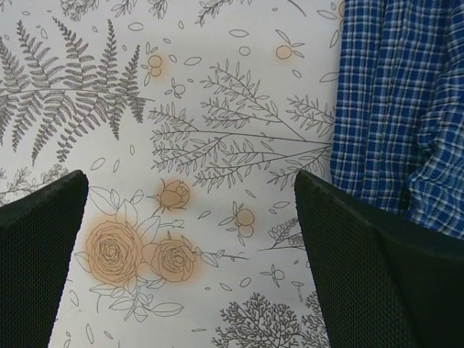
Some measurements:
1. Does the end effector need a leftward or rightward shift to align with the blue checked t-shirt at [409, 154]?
I'm going with right.
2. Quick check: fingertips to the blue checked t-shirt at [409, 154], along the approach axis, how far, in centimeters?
2.4 cm in the pointing direction.
